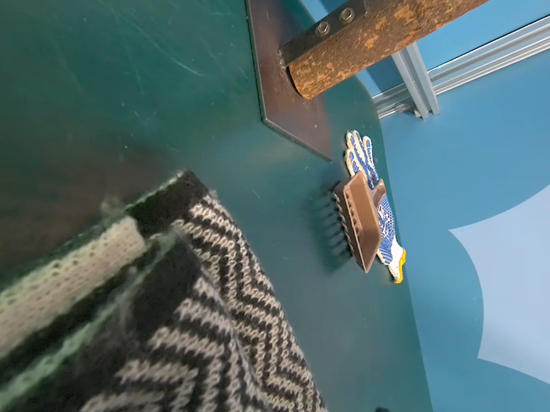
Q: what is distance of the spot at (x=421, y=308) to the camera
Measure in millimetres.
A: 604
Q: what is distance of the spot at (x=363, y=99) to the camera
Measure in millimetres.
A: 554
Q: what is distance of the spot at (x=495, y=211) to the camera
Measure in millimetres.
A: 581
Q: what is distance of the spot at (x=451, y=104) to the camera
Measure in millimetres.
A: 630
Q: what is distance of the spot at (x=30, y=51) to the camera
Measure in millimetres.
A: 117
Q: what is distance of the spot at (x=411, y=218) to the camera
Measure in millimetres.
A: 632
